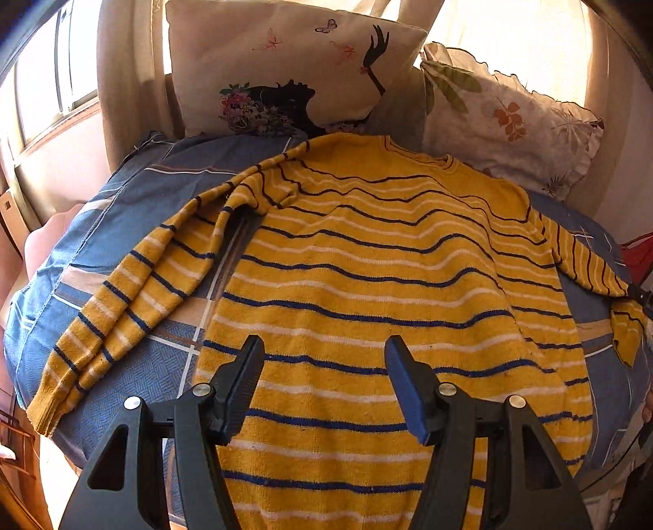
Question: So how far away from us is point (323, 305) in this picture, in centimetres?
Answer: 18 centimetres

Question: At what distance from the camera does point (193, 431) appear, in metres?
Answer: 0.05 metres

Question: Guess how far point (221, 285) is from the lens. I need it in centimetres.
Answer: 20 centimetres

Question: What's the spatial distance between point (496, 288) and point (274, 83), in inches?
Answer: 14 inches

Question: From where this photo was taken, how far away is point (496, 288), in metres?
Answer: 0.16 metres

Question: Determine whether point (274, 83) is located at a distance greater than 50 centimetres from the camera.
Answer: Nope

